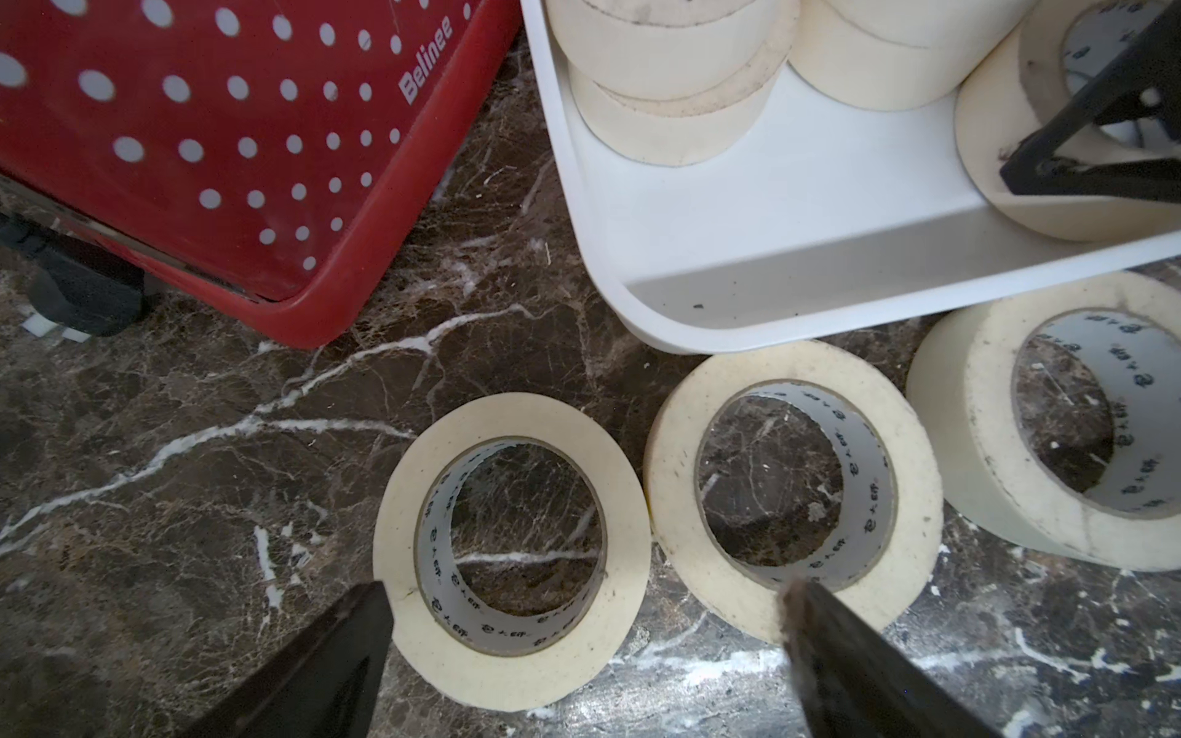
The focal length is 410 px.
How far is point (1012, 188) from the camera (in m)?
0.20
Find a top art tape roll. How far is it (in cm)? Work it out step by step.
Pixel: (658, 50)
Endpoints: (563, 50), (756, 50)
Apparent size = 756 − 563 = 193 px
Real size ≈ 8.9 cm
Distance = focal length × real size ÷ apparent size = 410 × 8.9 ÷ 193 = 18.9 cm
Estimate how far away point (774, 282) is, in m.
0.22
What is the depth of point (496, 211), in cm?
23.7
